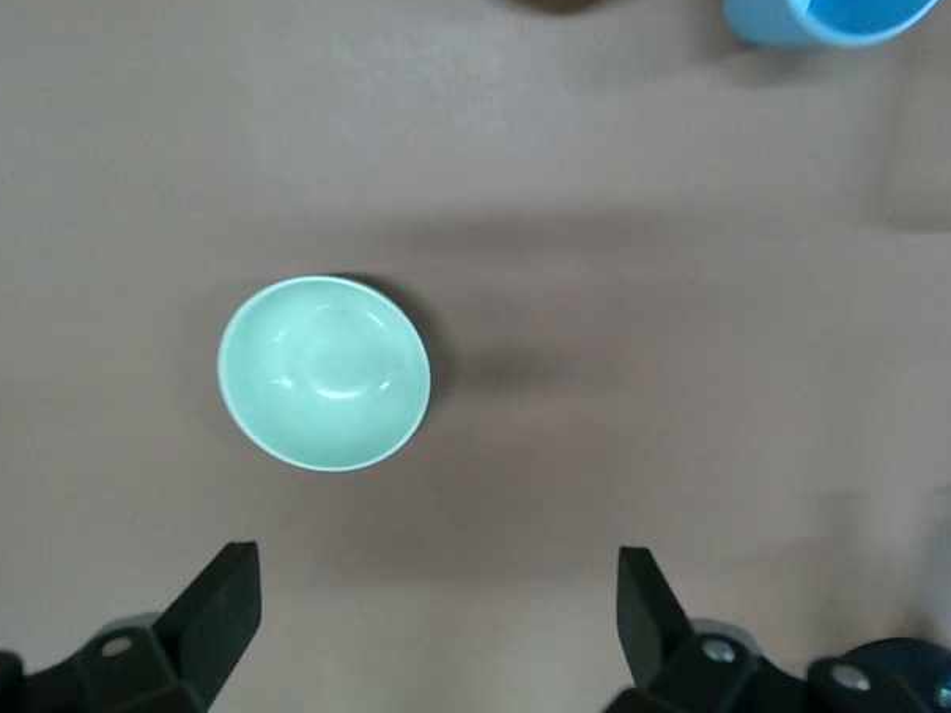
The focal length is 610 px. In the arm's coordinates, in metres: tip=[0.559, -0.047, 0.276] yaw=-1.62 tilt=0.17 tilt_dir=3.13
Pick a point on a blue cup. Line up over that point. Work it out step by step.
Blue cup: at (783, 0)
Where the gripper would land: (461, 309)
Error right in the image ~ 0.158 m
Error up in the image ~ 0.174 m
Image right, in the arm's axes = (cos(yaw), sin(yaw)) = (cos(-1.62), sin(-1.62)) = (-0.049, -0.999)
Image up, in the arm's axes = (-sin(yaw), cos(yaw)) = (0.999, -0.049)
Move = error right * image right + error up * image up = 0.158 * (-0.049, -0.999) + 0.174 * (0.999, -0.049) = (0.166, -0.166) m
Target = tip + move = (0.559, -0.047) + (0.166, -0.166) = (0.725, -0.213) m
Length of the move = sqrt(0.166**2 + (-0.166)**2) = 0.235 m
Lined up already (within 0.02 m)? 0.235 >= 0.02, so no
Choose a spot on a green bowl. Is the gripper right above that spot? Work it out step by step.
Green bowl: at (325, 373)
Where the gripper would land: (461, 309)
Error right in the image ~ -0.100 m
Error up in the image ~ -0.046 m
Image right, in the arm's axes = (cos(yaw), sin(yaw)) = (cos(-1.62), sin(-1.62)) = (-0.049, -0.999)
Image up, in the arm's axes = (-sin(yaw), cos(yaw)) = (0.999, -0.049)
Move = error right * image right + error up * image up = -0.100 * (-0.049, -0.999) + (-0.046) * (0.999, -0.049) = (-0.041, 0.102) m
Target = tip + move = (0.559, -0.047) + (-0.041, 0.102) = (0.518, 0.055) m
Length of the move = sqrt((-0.041)**2 + 0.102**2) = 0.110 m
Lined up (within 0.02 m)? 0.110 >= 0.02, so no
